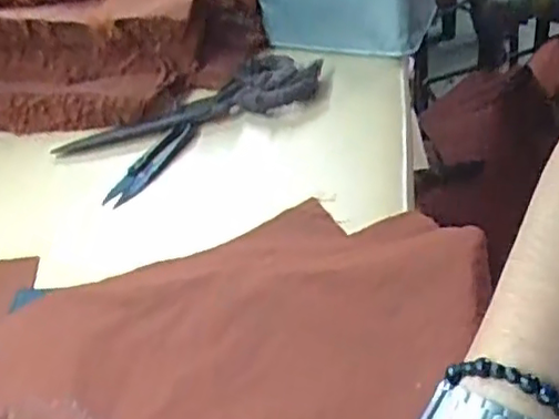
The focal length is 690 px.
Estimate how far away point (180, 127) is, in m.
0.584
